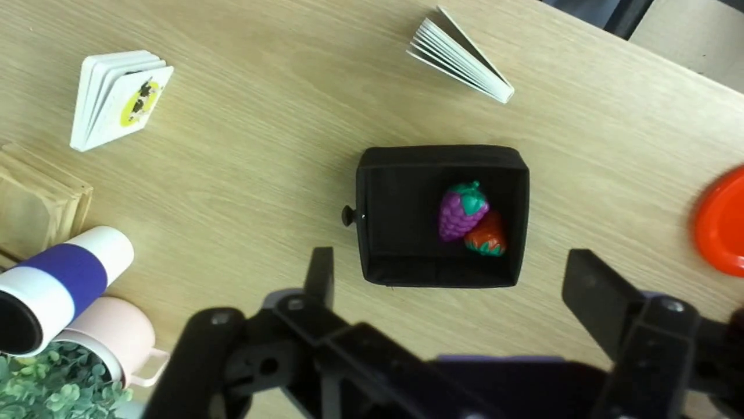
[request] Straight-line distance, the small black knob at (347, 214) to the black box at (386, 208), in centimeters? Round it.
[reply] about 5 centimeters
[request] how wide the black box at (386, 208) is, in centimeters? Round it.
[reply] about 19 centimeters
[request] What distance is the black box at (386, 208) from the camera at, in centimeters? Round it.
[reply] about 50 centimeters
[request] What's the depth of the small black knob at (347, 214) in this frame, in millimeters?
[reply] about 473 millimeters
